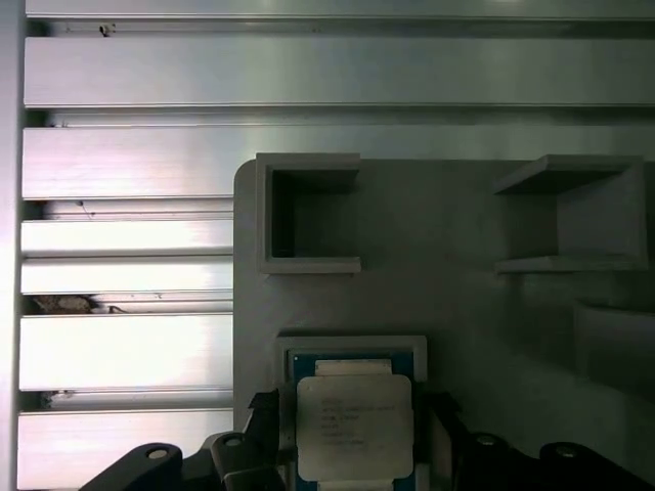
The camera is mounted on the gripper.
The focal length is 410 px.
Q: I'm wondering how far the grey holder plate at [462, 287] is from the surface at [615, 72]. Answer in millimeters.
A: 121 mm
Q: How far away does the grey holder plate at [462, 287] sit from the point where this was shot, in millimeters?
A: 166 mm
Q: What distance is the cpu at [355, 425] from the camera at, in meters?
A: 0.148 m
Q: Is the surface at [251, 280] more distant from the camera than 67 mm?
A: yep
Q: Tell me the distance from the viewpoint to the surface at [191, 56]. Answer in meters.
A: 0.175 m
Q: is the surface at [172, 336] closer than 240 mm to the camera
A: yep
